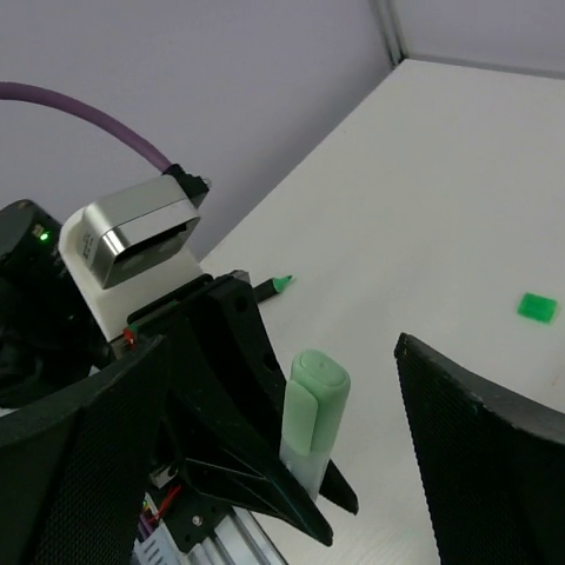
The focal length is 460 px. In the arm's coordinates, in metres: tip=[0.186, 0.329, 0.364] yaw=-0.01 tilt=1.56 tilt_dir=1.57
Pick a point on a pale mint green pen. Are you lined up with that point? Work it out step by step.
Pale mint green pen: pixel (317, 393)
Spot straight below the gripper: (305, 374)
Gap right in the image: about 0.003 m
Gap up in the image: about -0.006 m
Image right, in the arm's axes = (cos(yaw), sin(yaw)) = (cos(-0.01), sin(-0.01)) = (1.000, -0.010)
Image up, in the arm's axes = (-sin(yaw), cos(yaw)) = (0.010, 1.000)
Move = gap right * image right + gap up * image up = 0.003 * (1.000, -0.010) + (-0.006) * (0.010, 1.000) = (0.003, -0.006) m
Target = tip + move = (0.186, 0.329) + (0.003, -0.006) = (0.189, 0.323) m
Distance to move = sqrt(0.003^2 + (-0.006)^2) = 0.007 m
Lined up (within 0.02 m)? 0.007 < 0.02, so yes
